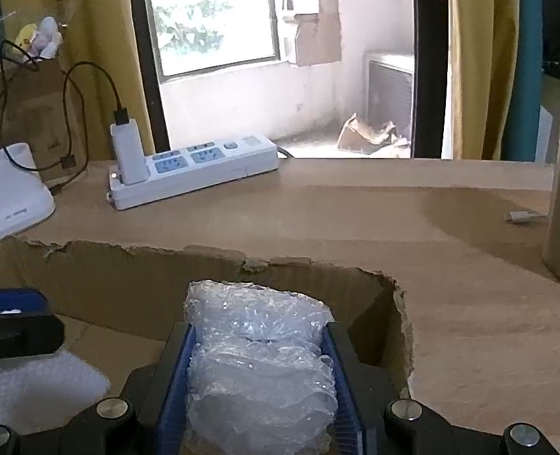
### Does the point at 423,100 or the wooden table near 493,336 sit farther from the camera?
The point at 423,100

### Where along the depth axis is the point at 285,104, counting from the camera? Spell it out.
Ninety-five inches

### is the point at 31,73 nearer to camera compared to the point at 173,417
No

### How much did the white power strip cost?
I can't tell what the power strip cost from a photo.

### How far is it from the wooden table near 493,336 over to the point at 307,130? Spell it out.
Ninety-five inches

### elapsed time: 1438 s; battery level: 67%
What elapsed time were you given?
The elapsed time given is 1438 s.

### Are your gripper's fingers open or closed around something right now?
My gripper's fingers are on either side of a bubble-wrapped item, so they are partly open rather than fully shut.

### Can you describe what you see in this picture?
I see a bubble-wrapped item between my gripper's fingers at an open cardboard box, with a white power strip on a wooden surface behind it and a window in the background.

